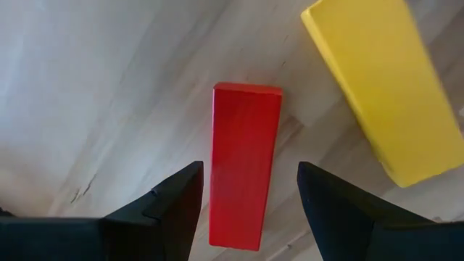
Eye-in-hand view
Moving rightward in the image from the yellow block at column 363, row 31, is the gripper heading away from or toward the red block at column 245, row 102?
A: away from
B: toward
A
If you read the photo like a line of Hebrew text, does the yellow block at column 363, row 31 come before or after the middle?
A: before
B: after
A
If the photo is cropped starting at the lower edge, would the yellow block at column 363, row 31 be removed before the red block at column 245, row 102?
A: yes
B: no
B
